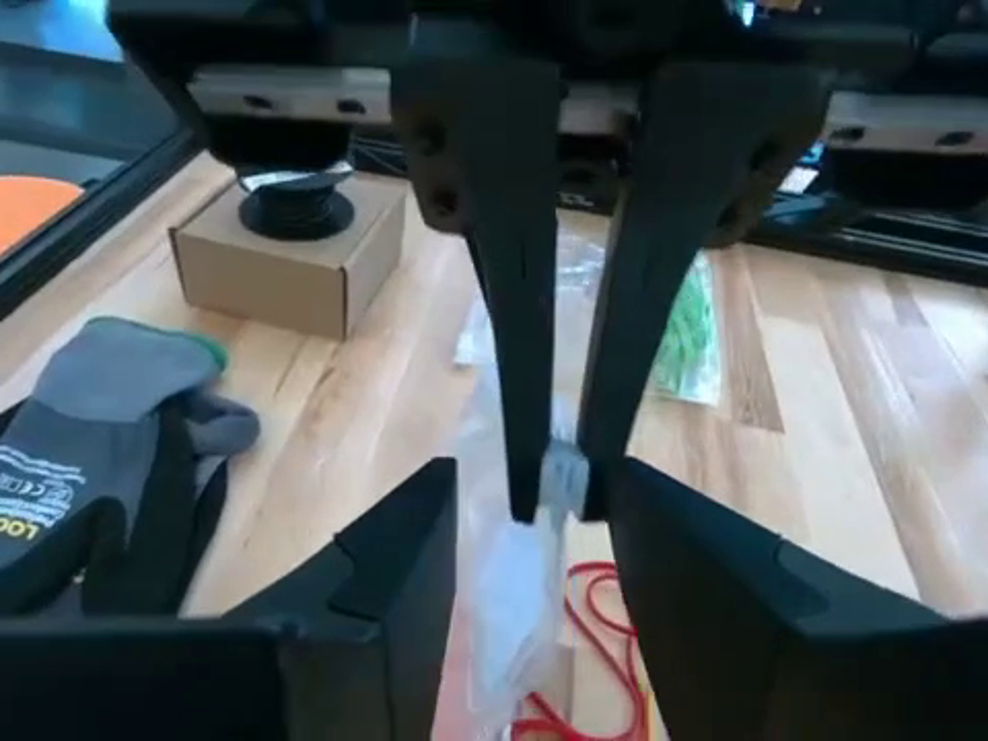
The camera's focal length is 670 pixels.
Relative to the camera, the small cardboard box at (289, 258) sits at a depth of three hundred sixty-six millimetres.
Measured sideways from the fingers, the position of the small cardboard box at (289, 258) is one hundred fifteen millimetres left.
